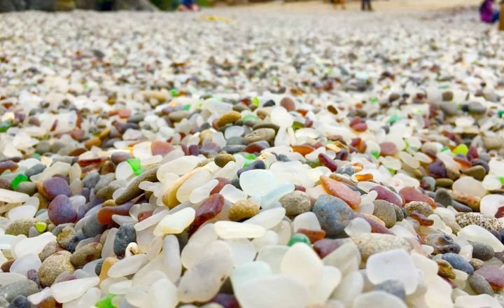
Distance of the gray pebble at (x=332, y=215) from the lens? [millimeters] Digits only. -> 247
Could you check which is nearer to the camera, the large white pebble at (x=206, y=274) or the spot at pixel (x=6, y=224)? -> large white pebble at (x=206, y=274)
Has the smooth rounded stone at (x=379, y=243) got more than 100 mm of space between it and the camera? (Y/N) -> Y
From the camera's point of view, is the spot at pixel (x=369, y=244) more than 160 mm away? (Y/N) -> Y
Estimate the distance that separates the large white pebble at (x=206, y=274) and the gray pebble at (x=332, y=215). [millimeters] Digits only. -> 52
